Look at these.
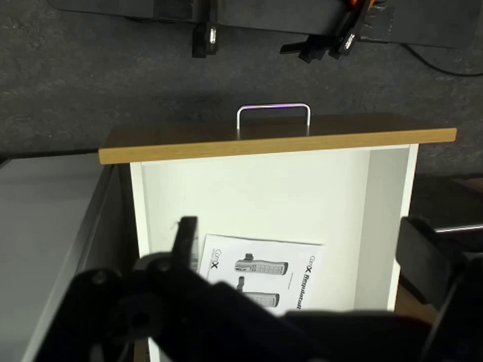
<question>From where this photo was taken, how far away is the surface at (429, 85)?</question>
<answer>1.46 metres.</answer>
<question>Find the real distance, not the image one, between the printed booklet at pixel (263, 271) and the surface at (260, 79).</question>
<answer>0.83 metres.</answer>
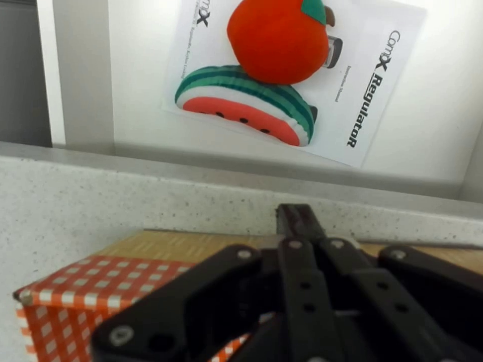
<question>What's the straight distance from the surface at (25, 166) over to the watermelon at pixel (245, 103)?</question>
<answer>0.18 metres.</answer>
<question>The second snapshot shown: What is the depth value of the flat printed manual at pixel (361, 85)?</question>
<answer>0.36 metres.</answer>
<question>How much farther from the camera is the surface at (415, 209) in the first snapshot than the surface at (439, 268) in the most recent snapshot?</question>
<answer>0.94 metres.</answer>
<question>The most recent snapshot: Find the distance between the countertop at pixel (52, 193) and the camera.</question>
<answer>0.25 metres.</answer>
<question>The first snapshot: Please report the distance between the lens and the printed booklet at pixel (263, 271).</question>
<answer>0.65 metres.</answer>
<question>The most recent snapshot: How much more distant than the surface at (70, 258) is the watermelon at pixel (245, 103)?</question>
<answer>0.04 metres.</answer>
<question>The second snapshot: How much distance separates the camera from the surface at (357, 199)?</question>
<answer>0.24 metres.</answer>
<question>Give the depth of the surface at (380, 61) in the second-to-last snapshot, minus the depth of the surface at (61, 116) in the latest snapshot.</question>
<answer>1.07 metres.</answer>
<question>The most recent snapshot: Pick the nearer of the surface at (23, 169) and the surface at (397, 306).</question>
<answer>The surface at (397, 306).</answer>
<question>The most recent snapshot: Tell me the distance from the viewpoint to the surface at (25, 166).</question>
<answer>0.25 metres.</answer>
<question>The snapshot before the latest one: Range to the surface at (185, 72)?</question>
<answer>1.24 metres.</answer>
